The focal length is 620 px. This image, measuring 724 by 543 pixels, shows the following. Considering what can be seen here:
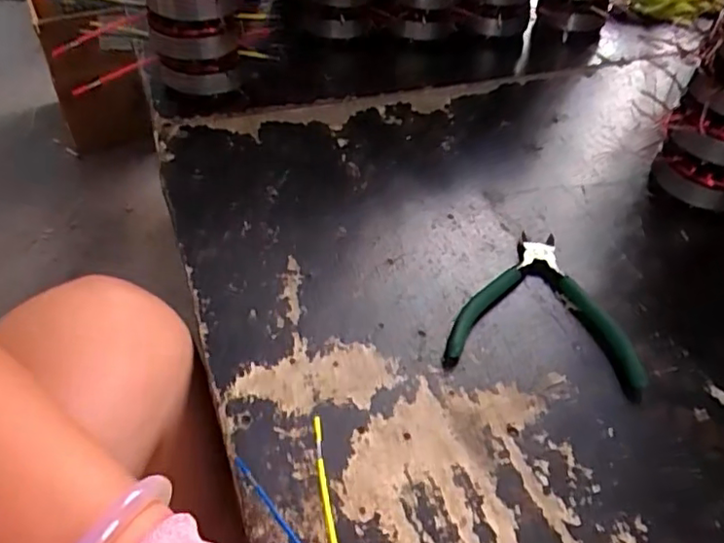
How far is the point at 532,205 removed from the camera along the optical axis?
53.9cm

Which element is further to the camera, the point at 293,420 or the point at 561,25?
the point at 561,25

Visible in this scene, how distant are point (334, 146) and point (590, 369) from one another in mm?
311

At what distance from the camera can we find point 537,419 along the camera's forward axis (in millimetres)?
389

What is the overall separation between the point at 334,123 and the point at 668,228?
320 mm

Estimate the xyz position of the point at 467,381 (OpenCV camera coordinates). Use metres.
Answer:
(0.070, 0.073, 0.409)

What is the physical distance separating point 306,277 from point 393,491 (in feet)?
0.579

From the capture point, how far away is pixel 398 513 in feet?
1.113

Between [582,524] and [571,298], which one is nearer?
[582,524]

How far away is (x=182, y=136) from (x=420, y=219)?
243 mm

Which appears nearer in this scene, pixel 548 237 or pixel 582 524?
pixel 582 524

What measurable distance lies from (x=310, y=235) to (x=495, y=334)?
6.47 inches

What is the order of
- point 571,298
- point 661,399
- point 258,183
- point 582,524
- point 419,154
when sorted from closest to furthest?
point 582,524
point 661,399
point 571,298
point 258,183
point 419,154

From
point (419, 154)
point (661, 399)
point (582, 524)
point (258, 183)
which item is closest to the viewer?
point (582, 524)

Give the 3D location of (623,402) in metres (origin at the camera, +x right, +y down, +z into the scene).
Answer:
(0.174, 0.087, 0.410)

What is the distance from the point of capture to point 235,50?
61.7 cm

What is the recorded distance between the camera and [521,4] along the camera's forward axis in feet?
2.395

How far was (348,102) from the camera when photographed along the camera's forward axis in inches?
25.01

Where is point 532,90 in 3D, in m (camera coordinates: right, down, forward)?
(0.187, -0.198, 0.676)

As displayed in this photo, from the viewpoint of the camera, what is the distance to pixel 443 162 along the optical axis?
57.7 cm

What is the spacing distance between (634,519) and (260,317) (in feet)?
0.862

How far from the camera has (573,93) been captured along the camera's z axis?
676 mm

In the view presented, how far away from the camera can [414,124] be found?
2.039 feet
